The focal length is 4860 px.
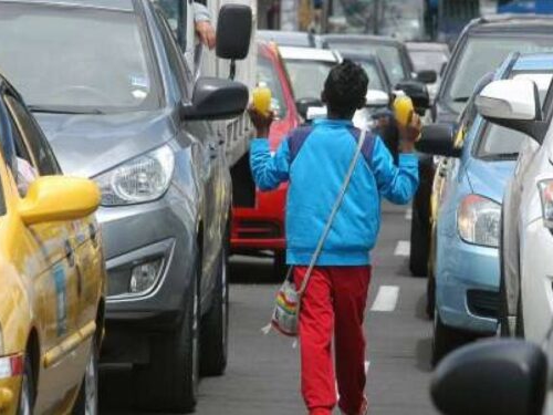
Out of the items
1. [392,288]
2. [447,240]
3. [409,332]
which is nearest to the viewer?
[447,240]

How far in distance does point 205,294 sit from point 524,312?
529 centimetres

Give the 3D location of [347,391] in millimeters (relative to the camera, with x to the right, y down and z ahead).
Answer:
(284, 731, 19325)

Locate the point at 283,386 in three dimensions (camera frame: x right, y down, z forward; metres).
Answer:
(0.03, 0.85, 22.99)

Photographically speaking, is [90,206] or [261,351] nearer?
[90,206]

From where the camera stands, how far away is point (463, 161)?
25424 millimetres

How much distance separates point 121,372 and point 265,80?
16.8 meters

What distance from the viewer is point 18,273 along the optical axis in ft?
45.7

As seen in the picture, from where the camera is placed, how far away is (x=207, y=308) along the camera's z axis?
2289 cm

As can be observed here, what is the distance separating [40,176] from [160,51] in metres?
5.86

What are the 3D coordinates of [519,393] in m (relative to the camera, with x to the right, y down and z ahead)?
(0.43, 0.33, 8.52)

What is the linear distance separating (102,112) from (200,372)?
2.78 metres

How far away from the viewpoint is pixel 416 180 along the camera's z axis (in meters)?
19.1

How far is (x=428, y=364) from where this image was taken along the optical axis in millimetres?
25088

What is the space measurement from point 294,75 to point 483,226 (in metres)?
25.2

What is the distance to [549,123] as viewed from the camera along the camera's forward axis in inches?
730

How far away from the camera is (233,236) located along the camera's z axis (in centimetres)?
3409

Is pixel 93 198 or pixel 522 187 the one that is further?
pixel 522 187

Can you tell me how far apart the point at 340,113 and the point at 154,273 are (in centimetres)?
131

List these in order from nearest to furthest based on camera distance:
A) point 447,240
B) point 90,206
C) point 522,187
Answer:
point 90,206 < point 522,187 < point 447,240

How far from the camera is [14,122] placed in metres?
16.3

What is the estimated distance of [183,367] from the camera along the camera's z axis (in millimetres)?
20498

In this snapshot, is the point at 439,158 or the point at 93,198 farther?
the point at 439,158
